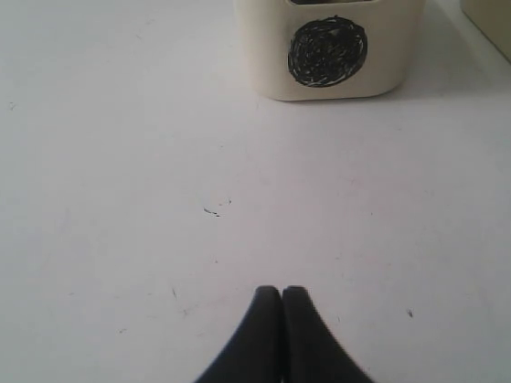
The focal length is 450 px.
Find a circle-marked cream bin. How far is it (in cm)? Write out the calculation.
Pixel: (324, 50)
Opposite edges: (244, 50), (412, 50)
Apparent span = 412 - 244 = 168 px
True span ≈ 15.1 cm
Distance from the camera = focal length · true span / apparent span = 450 · 15.1 / 168 = 40.4 cm
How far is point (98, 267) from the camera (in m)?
0.290
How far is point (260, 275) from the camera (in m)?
0.280
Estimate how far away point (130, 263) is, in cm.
29.1
